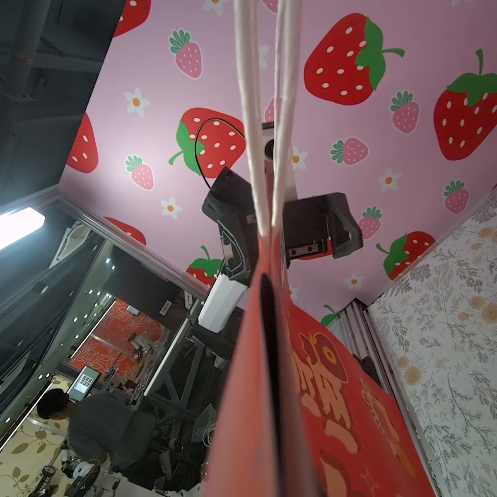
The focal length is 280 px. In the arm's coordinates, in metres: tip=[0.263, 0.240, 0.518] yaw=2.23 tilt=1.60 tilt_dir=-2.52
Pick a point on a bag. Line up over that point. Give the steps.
Bag: at (262, 387)
Going straight down, the gripper lands: right of the image
Error right in the image: about 0.027 m (as if seen from straight overhead; perspective puts the point's pixel left of the landing spot)
Error up in the image: about -0.025 m
Image right, in the arm's axes = (cos(yaw), sin(yaw)) = (cos(2.23), sin(2.23)) = (-0.612, 0.790)
Image up, in the arm's axes = (-sin(yaw), cos(yaw)) = (-0.790, -0.612)
Move = error right * image right + error up * image up = 0.027 * (-0.612, 0.790) + (-0.025) * (-0.790, -0.612) = (0.003, 0.037) m
Target = tip + move = (0.263, 0.240) + (0.003, 0.037) = (0.266, 0.277) m
Distance to move = sqrt(0.003^2 + 0.037^2) = 0.037 m
Lined up already (within 0.02 m)? 0.037 >= 0.02, so no
